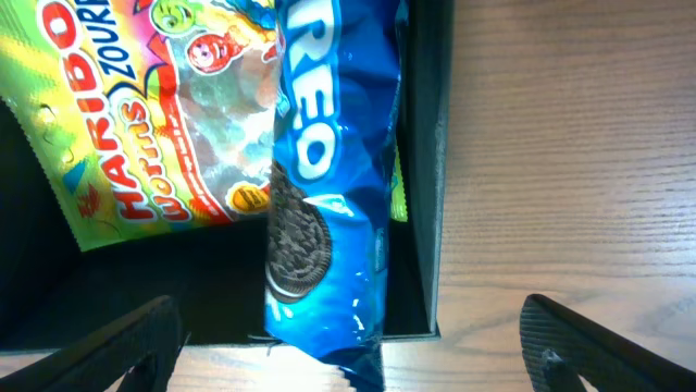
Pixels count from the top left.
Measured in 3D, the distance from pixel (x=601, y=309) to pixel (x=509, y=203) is 118 millimetres.
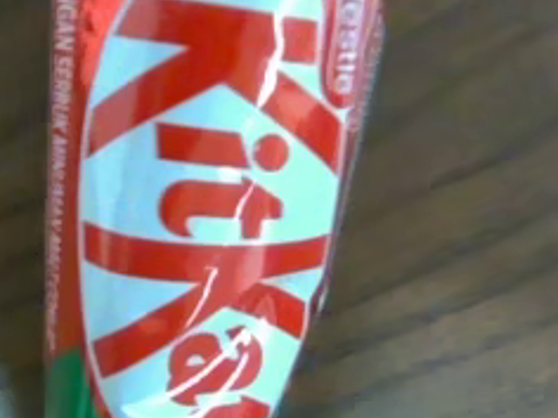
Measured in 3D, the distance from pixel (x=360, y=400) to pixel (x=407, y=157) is 29 millimetres.
